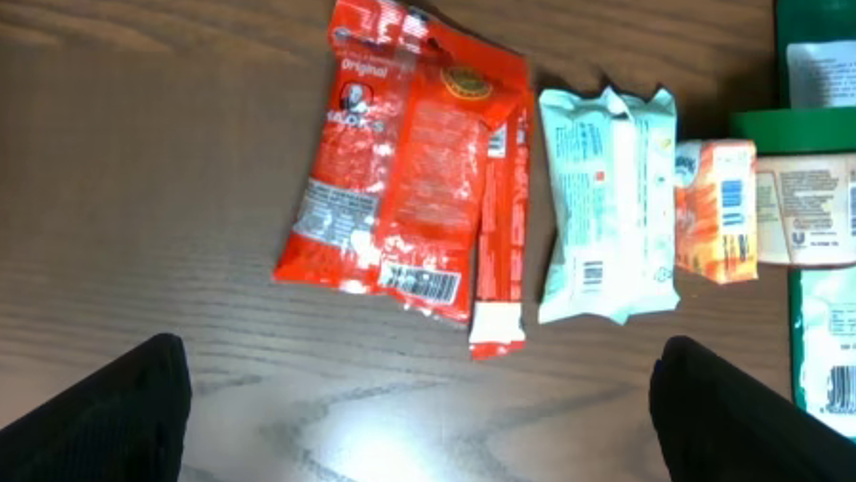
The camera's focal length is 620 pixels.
Input: With x increasing toward the image's left edge, which of the red snack packet seen at (x=426, y=90) or the green-lidded jar has the larger x?
Output: The red snack packet.
Input: Suppose the robot spins its wrist half a turn around the camera's viewing axis. Would the green-lidded jar then appear right or left of the red snack packet seen at (x=426, y=90)?
Output: Left.
Input: Suppose the image is a map with north at the top. Is the green-lidded jar north of the red snack packet seen at (x=426, y=90)?
Output: No.
